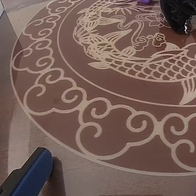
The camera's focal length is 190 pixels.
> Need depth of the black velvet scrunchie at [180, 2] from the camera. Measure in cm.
15.0 cm
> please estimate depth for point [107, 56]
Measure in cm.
16.6 cm
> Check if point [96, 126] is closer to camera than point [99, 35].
Yes
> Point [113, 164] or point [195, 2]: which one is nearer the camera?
Point [113, 164]
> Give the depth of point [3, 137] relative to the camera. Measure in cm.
13.5 cm
